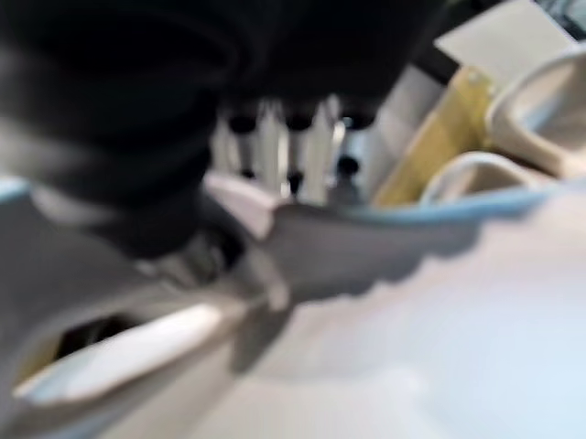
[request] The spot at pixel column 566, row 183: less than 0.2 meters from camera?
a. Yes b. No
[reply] a
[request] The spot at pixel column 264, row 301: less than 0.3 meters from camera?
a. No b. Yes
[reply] b
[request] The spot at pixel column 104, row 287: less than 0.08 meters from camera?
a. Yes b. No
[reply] b
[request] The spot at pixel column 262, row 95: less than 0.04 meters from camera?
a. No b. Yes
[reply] a
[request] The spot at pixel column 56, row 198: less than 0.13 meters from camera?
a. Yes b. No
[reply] a
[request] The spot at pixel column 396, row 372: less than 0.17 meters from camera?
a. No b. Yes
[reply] b
